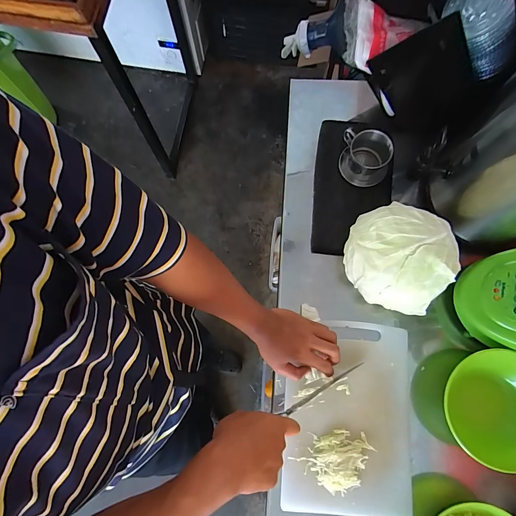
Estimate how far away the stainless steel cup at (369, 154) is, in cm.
56.2
